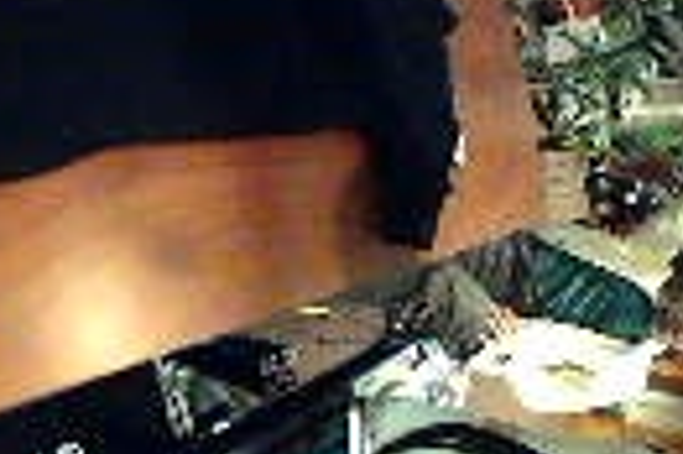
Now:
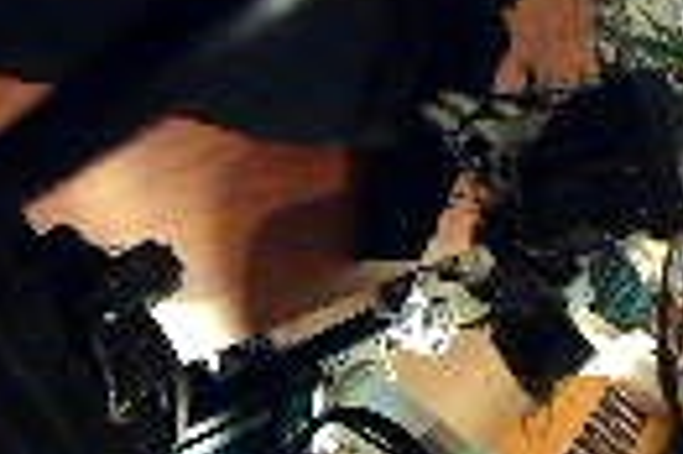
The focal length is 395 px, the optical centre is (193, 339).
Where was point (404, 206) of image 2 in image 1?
[402, 189]
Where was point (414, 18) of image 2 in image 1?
[373, 33]
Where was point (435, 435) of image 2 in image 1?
[489, 432]
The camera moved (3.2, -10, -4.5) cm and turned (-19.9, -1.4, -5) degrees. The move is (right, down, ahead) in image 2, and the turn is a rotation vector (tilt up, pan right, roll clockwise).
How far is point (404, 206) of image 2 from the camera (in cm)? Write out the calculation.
Match in image 1: (402, 189)
Lens distortion: too large to triangulate
Depth: about 28.2 cm
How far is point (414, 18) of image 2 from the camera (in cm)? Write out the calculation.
Match in image 1: (373, 33)
Lens distortion: too large to triangulate
Depth: about 20.8 cm
